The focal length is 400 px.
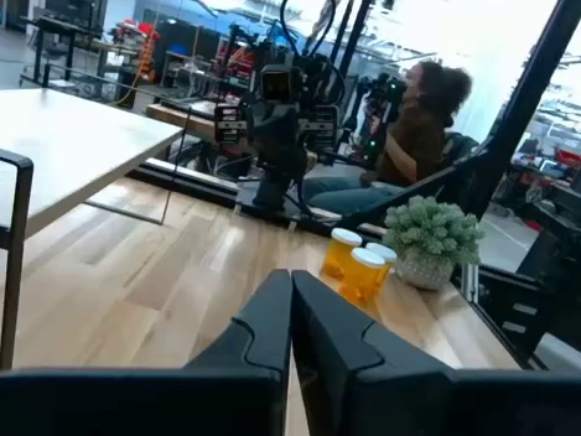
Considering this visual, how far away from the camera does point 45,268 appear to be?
0.409m

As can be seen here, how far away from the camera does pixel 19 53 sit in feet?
14.525

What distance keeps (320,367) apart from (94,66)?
4951mm

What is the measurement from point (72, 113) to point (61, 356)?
271mm

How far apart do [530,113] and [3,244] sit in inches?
30.59

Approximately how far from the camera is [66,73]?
166.71 inches

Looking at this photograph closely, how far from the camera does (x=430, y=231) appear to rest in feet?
2.098

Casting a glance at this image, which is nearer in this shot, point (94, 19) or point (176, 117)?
point (176, 117)

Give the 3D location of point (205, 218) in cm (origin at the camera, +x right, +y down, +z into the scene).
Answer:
(-14.6, 0.1, 67.5)

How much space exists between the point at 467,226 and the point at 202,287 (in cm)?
43.1

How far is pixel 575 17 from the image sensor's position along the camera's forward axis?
65.1cm

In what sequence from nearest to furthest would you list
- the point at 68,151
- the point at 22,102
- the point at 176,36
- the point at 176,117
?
the point at 68,151 → the point at 22,102 → the point at 176,117 → the point at 176,36

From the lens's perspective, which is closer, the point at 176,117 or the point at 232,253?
the point at 232,253

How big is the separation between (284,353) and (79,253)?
0.466 metres

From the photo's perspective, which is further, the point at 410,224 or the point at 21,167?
the point at 410,224

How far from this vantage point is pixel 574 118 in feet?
14.235

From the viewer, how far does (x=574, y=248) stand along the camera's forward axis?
0.761 m

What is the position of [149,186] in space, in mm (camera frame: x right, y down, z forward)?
(-268, -60, 740)

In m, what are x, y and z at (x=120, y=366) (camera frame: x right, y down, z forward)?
(-0.142, 0.124, 0.324)

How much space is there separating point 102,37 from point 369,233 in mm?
4411

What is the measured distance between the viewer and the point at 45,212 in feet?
0.695

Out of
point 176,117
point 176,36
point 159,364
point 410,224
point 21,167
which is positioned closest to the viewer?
point 21,167

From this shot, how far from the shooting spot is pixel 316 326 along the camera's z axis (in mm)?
75
